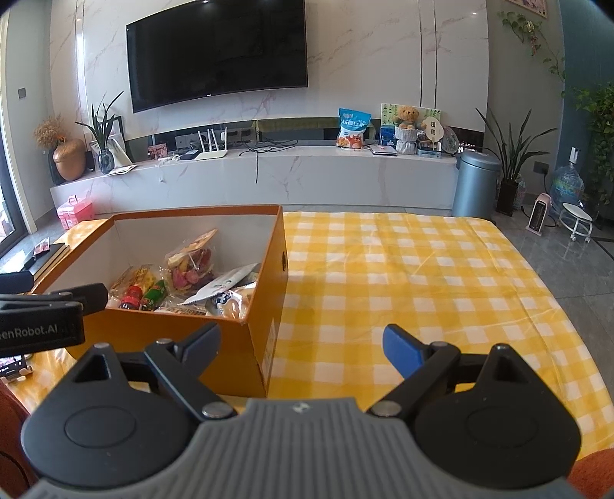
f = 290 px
Estimate the distance between the camera and the white sachet located at (226, 286). Roughly is fine.
32 cm from the camera.
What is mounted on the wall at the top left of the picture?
It is a large black flat-screen television.
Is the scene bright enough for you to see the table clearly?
Yes, the room is well lit and the table shows up clearly.
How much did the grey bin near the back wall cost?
I can't tell what the bin cost from a photo.
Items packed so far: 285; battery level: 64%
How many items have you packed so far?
285 items
Figure out the depth difference between the spot at (349, 169) and the closer orange box located at (246, 347)
Roughly is fine.
131 cm behind.
distance from camera to the point located at (154, 294)? Roughly is fine.
I'd say 35 cm.
